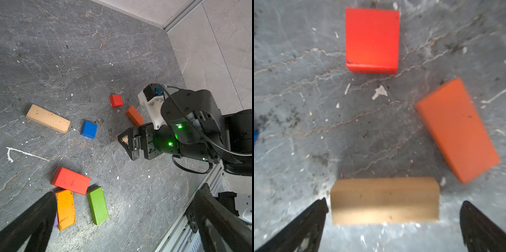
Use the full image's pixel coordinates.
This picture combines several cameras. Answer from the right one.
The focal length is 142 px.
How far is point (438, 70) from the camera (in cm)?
9.8
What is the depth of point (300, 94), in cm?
9.8
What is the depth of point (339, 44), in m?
0.094
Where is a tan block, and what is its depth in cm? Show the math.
Pixel: (384, 210)
Endpoints: (330, 202), (439, 198)
Size in the image = √((439 − 330)² + (202 − 198)²) = 109 px
Real size ≈ 7.4 cm
Distance = focal length × real size / size in the image = 142 × 7.4 / 109 = 9.6 cm
